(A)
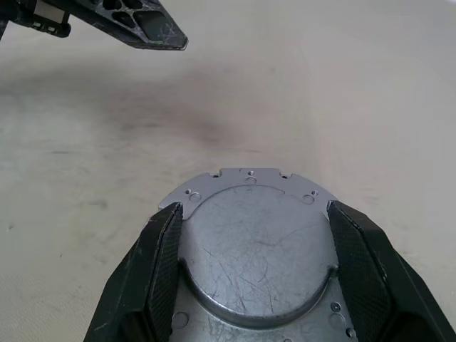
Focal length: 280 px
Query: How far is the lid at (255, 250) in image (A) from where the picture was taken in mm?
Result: 94 mm
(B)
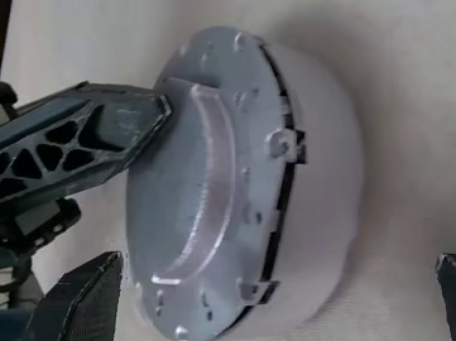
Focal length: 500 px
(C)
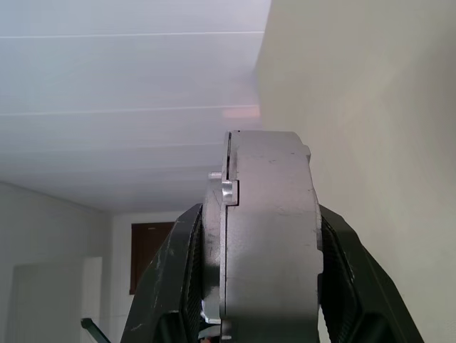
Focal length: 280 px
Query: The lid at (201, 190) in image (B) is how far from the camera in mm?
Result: 118 mm
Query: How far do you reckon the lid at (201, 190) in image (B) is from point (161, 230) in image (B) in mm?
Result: 24 mm
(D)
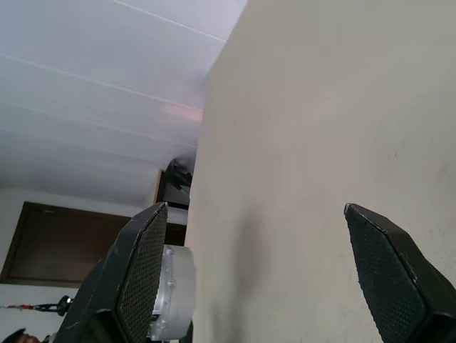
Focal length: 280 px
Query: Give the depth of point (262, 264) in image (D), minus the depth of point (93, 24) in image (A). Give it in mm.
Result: 159 mm
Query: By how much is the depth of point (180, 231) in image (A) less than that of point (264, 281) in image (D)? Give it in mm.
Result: 173 mm
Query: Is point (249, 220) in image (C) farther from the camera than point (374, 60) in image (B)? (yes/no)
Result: no
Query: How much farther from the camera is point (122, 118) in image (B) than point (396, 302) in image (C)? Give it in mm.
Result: 76 mm
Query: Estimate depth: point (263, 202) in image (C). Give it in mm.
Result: 74 mm
